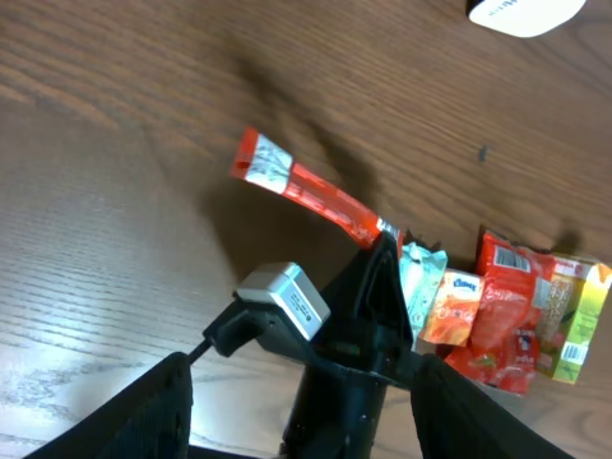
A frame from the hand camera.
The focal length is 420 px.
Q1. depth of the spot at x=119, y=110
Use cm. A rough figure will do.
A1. Around 31 cm

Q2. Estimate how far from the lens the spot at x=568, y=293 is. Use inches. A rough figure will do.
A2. Around 18 in

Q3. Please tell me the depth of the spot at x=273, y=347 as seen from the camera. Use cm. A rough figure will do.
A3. Around 26 cm

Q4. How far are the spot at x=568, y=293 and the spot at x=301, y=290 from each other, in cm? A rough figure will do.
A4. Around 36 cm

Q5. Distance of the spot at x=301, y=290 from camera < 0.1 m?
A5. No

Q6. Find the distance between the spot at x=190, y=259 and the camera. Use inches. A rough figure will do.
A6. Around 14 in

